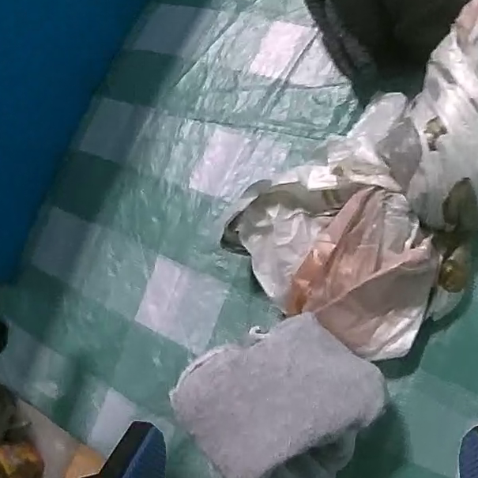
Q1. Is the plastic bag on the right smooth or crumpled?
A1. The plastic bag is crumpled.

Q2. Could you figure out which of the object near (39, 27) and the folded grey cloth near (279, 401) is farther away?
A2. the object near (39, 27)

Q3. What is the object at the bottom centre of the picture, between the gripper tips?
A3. A folded grey cloth

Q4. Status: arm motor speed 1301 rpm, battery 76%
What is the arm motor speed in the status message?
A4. The arm motor speed is 1301 rpm.

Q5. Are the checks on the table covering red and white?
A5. No, they're green and white.

Q6. Jaw opening for the folded grey cloth near (279, 401)?
A6. 52 mm

